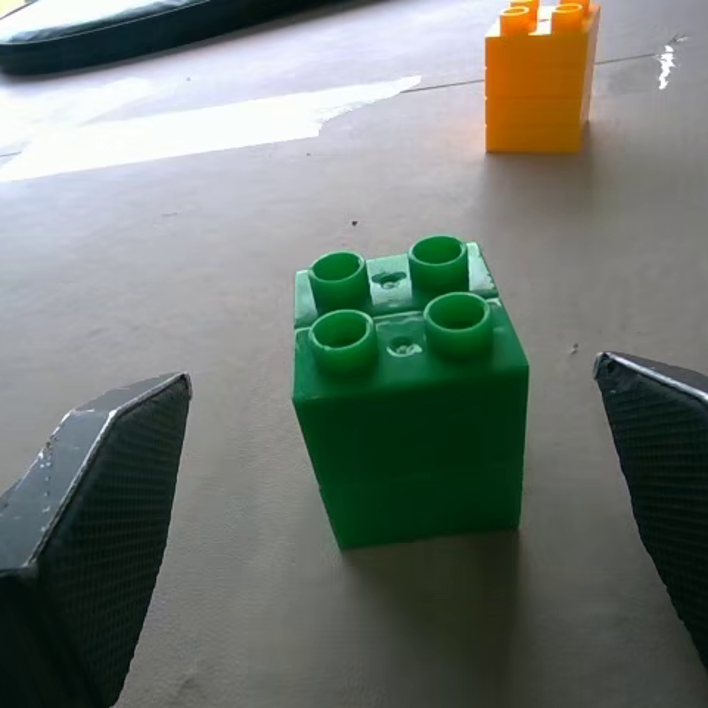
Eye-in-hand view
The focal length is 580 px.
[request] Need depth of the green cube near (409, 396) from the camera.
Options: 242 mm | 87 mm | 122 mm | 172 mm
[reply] 87 mm
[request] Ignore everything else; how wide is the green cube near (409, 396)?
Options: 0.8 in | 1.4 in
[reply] 1.4 in
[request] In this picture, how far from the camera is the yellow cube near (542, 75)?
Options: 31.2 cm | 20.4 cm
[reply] 20.4 cm
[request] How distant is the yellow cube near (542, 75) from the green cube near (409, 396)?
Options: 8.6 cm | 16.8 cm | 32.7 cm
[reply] 16.8 cm
